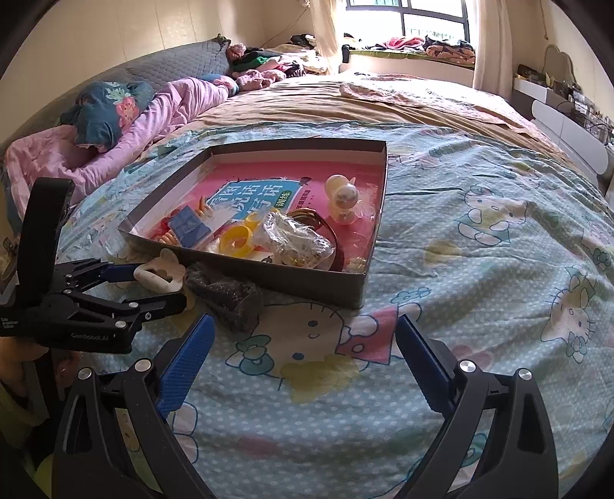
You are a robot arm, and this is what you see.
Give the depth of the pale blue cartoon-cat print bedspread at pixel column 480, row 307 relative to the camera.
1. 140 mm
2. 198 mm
1
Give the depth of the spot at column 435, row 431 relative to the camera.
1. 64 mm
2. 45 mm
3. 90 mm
3
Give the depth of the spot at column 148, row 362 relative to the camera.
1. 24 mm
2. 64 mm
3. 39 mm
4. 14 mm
2
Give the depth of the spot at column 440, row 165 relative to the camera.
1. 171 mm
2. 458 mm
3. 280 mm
3
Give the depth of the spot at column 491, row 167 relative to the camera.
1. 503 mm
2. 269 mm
2
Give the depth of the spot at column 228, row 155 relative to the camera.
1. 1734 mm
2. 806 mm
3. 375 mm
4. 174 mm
3
